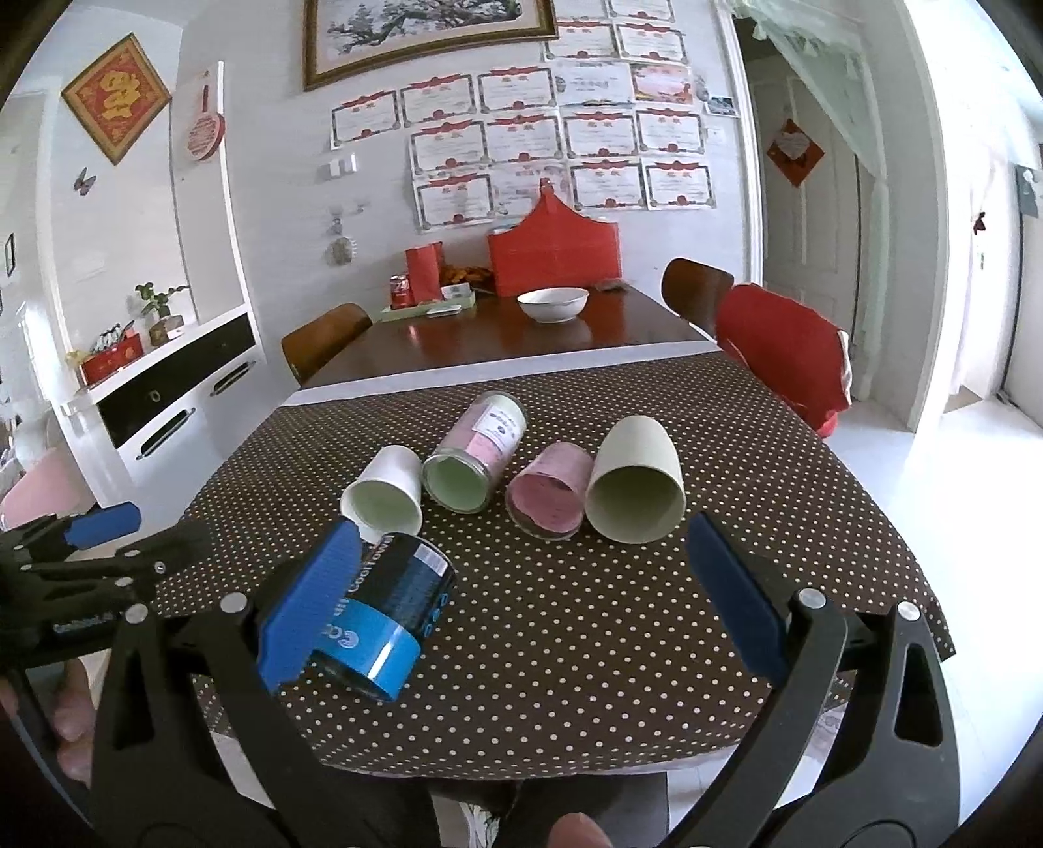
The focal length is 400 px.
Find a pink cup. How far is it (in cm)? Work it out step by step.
Location: (545, 496)
Endpoints: (538, 536), (557, 442)
Size in the image = sqrt((557 - 538)^2 + (536 - 442)^2) = 96 px
Actual size ≈ 8.5 cm
Distance = focal length * actual size / size in the image = 400 * 8.5 / 96 = 35.4 cm
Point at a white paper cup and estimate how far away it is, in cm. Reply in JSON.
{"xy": [382, 501], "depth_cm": 35.0}
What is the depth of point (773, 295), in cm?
70.4
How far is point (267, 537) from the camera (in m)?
0.354
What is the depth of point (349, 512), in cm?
33.3
